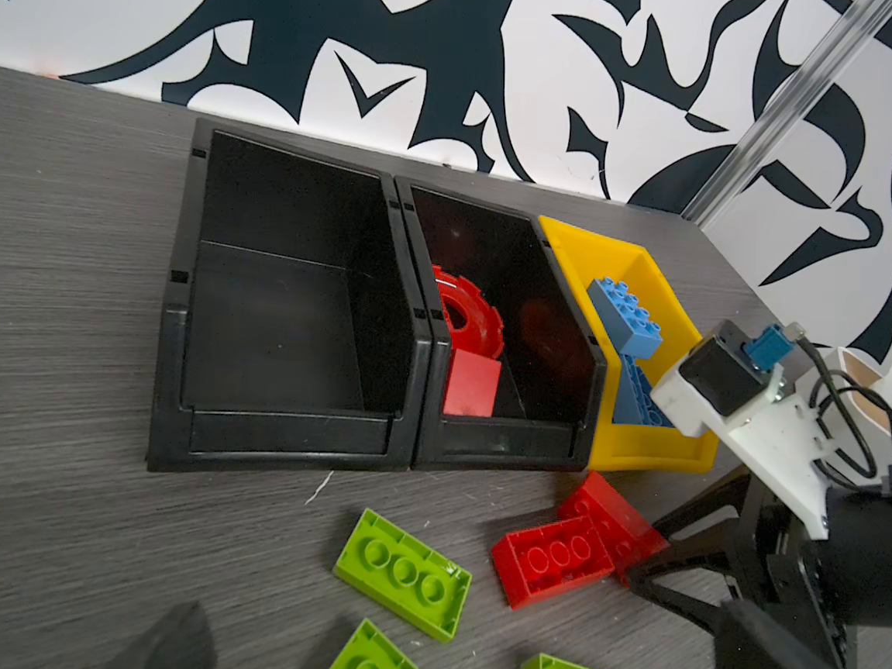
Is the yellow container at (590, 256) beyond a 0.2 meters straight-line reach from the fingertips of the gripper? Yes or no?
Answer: Yes
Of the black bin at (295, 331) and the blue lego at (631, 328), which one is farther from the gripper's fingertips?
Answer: blue lego
